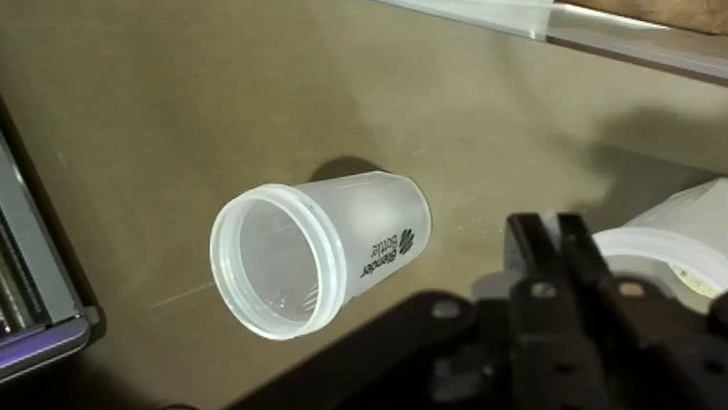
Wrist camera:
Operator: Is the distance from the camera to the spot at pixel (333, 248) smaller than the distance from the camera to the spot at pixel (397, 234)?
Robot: Yes.
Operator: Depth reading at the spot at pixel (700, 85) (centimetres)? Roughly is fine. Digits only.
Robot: 37
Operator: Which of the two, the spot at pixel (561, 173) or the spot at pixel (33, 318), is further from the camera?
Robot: spot at pixel (33, 318)
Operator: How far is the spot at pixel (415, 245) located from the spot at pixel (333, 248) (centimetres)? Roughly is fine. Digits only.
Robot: 10
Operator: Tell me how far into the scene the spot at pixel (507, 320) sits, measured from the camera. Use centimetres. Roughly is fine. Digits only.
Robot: 12
